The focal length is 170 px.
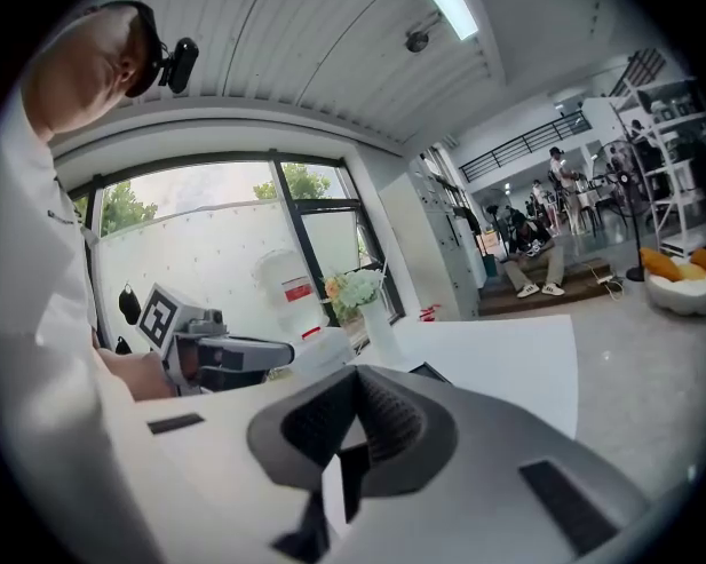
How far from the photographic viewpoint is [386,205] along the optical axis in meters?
1.792

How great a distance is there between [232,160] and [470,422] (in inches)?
81.36

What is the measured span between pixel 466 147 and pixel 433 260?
5836mm

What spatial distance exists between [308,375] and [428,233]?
154.1 cm

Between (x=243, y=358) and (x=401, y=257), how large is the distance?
188.0 centimetres

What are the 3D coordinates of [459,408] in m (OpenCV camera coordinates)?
(0.041, 0.050, 0.052)

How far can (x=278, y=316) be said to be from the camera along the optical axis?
816 mm

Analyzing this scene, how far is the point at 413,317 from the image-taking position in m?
1.950

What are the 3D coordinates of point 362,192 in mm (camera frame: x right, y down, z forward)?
(111, -1100, 1972)

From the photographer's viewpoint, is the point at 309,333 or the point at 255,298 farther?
the point at 255,298

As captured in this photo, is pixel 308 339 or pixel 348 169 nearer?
pixel 308 339

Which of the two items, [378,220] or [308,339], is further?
[378,220]

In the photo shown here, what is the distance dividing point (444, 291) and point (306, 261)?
1.371 metres

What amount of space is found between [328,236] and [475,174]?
597.5 cm

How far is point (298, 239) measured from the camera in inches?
57.90

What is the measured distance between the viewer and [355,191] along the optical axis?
2004 mm

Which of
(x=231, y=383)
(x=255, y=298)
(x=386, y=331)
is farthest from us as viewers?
(x=255, y=298)

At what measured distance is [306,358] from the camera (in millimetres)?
760

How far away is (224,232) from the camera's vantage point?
1166 millimetres

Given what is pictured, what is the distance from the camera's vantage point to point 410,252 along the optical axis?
69.91 inches

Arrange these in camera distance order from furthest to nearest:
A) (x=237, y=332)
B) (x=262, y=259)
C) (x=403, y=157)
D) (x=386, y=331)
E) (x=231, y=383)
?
(x=403, y=157), (x=237, y=332), (x=262, y=259), (x=386, y=331), (x=231, y=383)

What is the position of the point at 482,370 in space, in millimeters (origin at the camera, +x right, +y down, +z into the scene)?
(333, 231, 356)

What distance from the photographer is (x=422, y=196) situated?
1.556 metres
